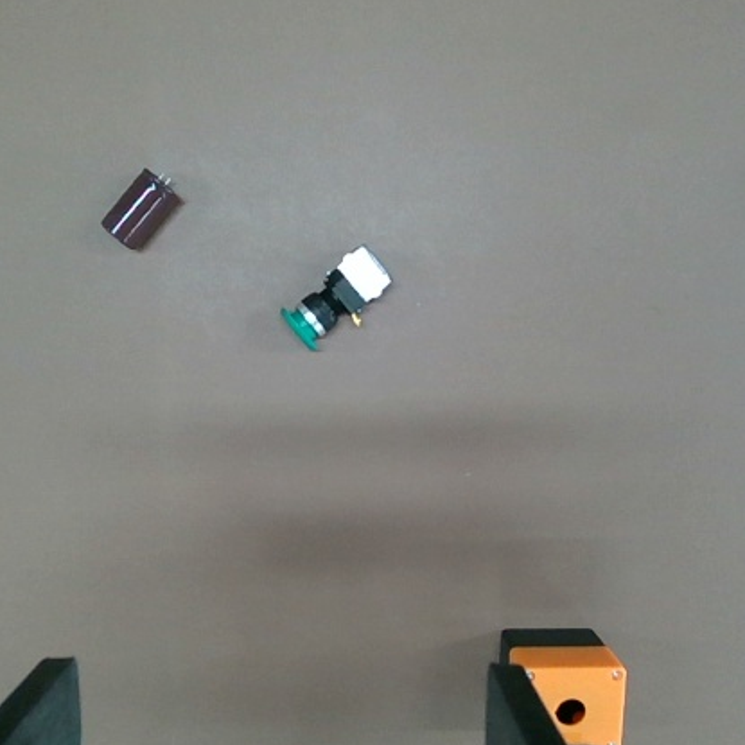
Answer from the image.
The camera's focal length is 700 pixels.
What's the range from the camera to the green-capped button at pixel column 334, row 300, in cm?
It's about 49.3 centimeters away.
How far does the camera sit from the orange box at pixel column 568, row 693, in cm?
The depth is 50.0 centimeters.
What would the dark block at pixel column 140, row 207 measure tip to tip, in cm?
About 5.5 centimeters, I think.
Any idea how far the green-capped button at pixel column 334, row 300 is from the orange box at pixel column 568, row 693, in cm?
Best guess: 33.0 centimeters.
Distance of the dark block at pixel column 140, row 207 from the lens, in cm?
About 48.4 centimeters from the camera.
